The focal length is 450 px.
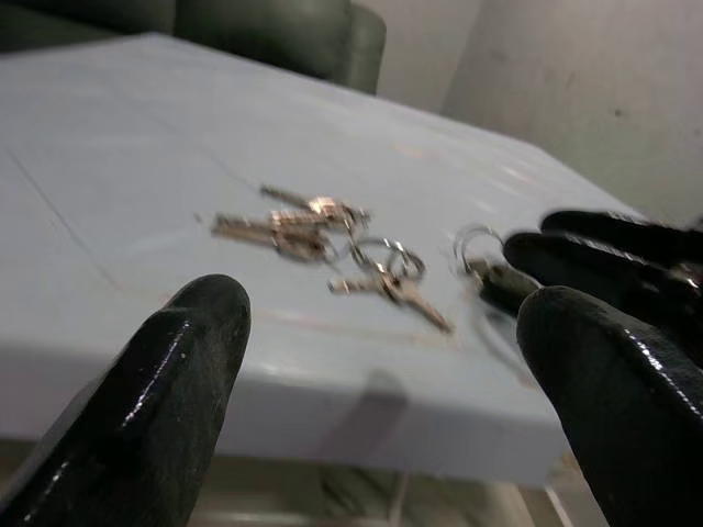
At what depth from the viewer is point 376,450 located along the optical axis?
0.165 m

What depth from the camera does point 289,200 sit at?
28.2 cm

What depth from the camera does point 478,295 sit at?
0.248 m

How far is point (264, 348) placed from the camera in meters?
0.160

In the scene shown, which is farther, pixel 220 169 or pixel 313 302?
pixel 220 169

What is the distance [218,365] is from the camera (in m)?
0.081

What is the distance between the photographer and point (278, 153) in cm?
37.0

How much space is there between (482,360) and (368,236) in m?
0.108

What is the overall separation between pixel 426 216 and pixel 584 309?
25.9 centimetres

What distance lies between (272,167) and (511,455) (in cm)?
24.7

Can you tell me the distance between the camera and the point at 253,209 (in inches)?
10.09

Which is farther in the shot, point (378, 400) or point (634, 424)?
point (378, 400)

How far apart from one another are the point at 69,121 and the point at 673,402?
35.1 centimetres

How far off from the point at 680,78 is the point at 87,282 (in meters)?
1.083

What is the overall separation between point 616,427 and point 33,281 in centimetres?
17.4

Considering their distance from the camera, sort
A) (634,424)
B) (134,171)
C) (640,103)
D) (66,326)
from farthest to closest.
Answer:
1. (640,103)
2. (134,171)
3. (66,326)
4. (634,424)

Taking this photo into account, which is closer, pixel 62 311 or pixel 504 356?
pixel 62 311

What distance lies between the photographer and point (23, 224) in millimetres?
180

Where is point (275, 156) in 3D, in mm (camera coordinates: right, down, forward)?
(-66, -85, 358)

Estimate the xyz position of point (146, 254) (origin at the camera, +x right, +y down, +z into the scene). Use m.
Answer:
(-0.090, -0.003, 0.188)

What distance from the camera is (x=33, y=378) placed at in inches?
5.30

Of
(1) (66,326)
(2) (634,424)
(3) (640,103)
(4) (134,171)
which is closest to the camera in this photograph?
(2) (634,424)

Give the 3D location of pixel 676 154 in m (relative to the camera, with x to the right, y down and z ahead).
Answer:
(0.611, -0.208, 0.853)
